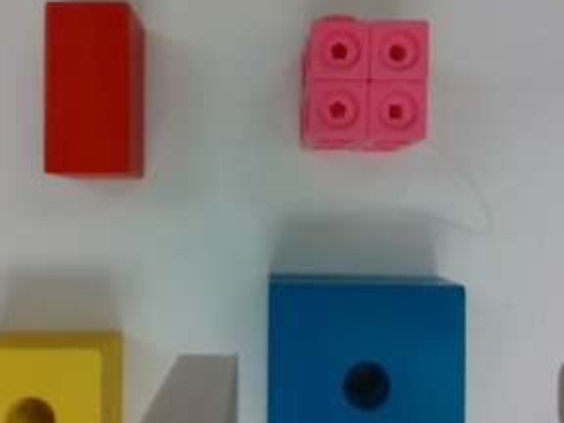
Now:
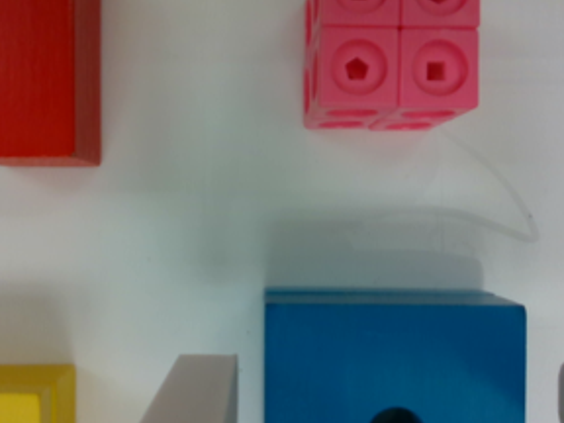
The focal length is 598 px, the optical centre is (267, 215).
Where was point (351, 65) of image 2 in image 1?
[333, 107]
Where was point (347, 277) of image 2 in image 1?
[333, 265]
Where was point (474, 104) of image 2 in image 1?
[424, 136]
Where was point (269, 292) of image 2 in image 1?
[272, 276]
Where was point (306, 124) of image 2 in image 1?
[302, 146]
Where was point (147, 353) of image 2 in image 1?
[178, 323]
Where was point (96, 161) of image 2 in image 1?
[141, 174]
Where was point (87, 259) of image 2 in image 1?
[132, 250]
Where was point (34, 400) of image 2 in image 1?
[96, 354]
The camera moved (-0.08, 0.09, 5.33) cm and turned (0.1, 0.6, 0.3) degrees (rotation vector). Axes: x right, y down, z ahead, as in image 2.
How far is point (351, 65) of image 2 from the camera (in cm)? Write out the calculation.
In image 1: (333, 107)
Lens distortion: small
Corrected for the turn = (333, 107) rotated by (-0.1, -0.6, -0.3) degrees = (326, 108)
Shift in y = 108 − 65 = 43 px
Pixels from centre = 108 − 215 = -107 px
Depth = (focal length × move down − pixels from centre × move ahead) ÷ shift = (598 × 0.09 − (-107) × 5.33) ÷ 43 = (53.82 − (-570.31)) ÷ 43 = 624.13 ÷ 43 = 14.5 cm
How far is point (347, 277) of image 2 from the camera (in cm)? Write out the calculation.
In image 1: (333, 265)
Lens distortion: small
Corrected for the turn = (333, 265) rotated by (-0.1, -0.6, -0.3) degrees = (327, 266)
Shift in x = 327 − 347 = -20 px
Pixels from centre = 327 − 267 = 60 px
Depth = (focal length × move right − pixels from centre × move ahead) ÷ shift = (598 × (-0.08) − 60 × 5.33) ÷ (-20) = (-47.84 − 319.8) ÷ (-20) = -367.64 ÷ (-20) = 18.4 cm
